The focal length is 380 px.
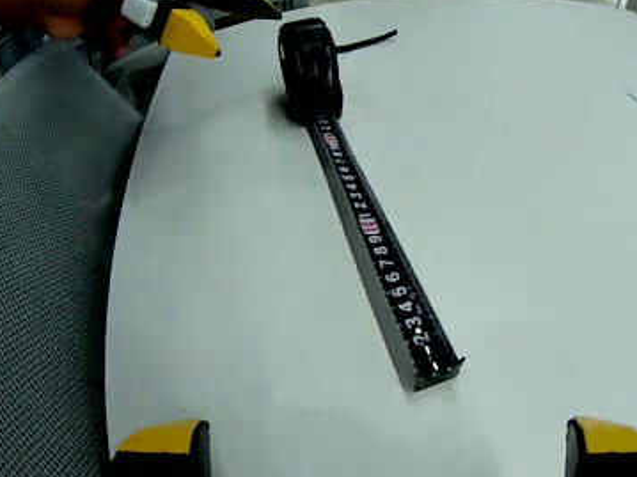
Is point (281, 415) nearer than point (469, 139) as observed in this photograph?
Yes

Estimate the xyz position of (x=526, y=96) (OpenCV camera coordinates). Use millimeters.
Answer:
(217, -158, 339)

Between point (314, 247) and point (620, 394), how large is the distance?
8.28 inches

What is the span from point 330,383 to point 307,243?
0.096 metres

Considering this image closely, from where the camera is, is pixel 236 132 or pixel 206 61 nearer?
pixel 236 132

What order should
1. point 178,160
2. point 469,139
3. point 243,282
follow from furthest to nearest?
point 178,160 → point 469,139 → point 243,282

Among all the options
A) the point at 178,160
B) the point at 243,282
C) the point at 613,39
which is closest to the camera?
the point at 243,282

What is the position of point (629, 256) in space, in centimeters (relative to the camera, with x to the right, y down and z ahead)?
(21.7, 1.2, 19.8)

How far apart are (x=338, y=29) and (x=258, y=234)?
1.341ft

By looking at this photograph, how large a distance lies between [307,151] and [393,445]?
0.235 meters

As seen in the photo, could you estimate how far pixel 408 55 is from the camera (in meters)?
0.421

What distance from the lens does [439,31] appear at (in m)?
0.477

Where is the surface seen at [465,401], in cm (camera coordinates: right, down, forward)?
(7.2, 8.3, 16.6)

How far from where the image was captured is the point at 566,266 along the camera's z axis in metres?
0.203

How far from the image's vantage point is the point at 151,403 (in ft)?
0.625

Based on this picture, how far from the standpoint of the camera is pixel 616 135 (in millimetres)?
285

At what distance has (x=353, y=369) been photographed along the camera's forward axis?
0.617 feet

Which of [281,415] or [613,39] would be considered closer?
[281,415]

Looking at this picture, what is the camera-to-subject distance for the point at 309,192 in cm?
27.9

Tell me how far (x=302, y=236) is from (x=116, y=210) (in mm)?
202

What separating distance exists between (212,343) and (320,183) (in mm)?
141

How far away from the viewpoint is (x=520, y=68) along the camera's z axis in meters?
0.385

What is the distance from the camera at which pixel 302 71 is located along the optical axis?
0.313m
